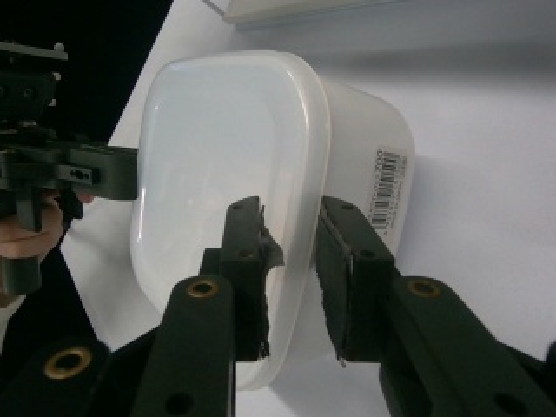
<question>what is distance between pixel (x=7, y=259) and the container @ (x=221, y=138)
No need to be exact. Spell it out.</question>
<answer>eight inches</answer>
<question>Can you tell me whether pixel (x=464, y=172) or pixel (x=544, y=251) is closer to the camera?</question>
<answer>pixel (x=544, y=251)</answer>
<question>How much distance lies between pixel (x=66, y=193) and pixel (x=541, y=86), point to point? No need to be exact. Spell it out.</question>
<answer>ten inches</answer>
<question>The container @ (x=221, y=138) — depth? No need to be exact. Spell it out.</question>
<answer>six inches</answer>
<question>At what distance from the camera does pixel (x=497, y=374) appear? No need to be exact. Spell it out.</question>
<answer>two inches</answer>
